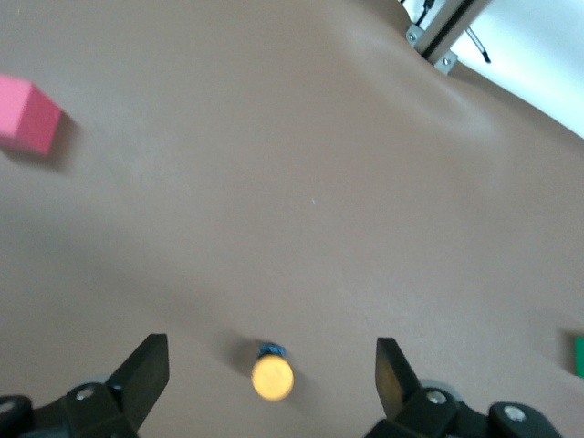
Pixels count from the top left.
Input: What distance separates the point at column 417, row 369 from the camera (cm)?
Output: around 42.6 cm
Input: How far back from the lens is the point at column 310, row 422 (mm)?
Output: around 402 mm
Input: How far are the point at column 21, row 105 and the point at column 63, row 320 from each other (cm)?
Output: around 23.0 cm
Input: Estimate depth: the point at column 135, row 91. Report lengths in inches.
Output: around 17.0 in
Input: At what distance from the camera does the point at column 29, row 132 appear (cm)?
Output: around 36.8 cm
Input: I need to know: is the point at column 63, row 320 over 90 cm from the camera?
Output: no
